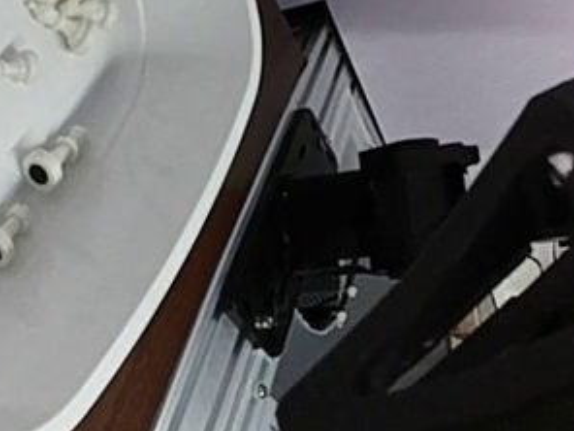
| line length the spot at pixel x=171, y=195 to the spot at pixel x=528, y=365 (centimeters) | 21 |
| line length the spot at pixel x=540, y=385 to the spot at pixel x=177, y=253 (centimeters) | 19 |
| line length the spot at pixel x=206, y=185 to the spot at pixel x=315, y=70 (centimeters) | 31 |
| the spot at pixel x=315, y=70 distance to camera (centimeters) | 56 |
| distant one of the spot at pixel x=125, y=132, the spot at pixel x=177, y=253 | spot at pixel x=125, y=132 |
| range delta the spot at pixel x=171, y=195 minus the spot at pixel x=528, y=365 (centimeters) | 19 |
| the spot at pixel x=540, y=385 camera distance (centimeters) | 8 |
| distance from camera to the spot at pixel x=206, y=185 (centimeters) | 27 |
